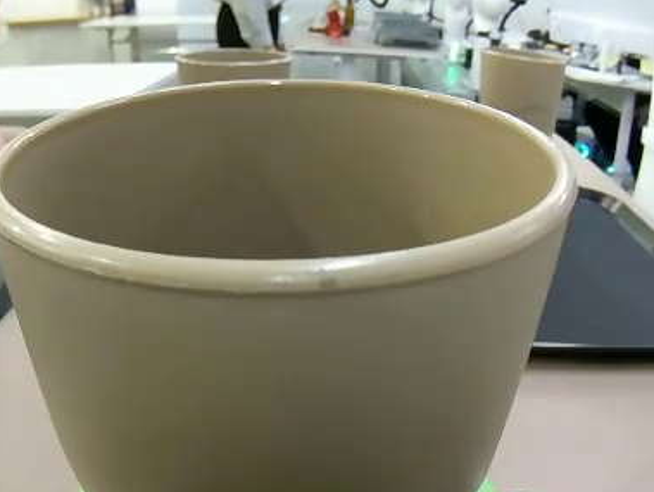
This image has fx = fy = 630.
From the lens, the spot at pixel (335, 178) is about 123 mm away.
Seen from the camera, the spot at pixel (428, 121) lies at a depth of 112 mm.
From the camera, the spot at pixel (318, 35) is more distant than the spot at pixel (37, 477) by 2161 mm.
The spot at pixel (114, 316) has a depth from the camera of 58 mm.
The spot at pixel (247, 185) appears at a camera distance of 122 mm.
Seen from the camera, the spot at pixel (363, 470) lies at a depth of 69 mm.
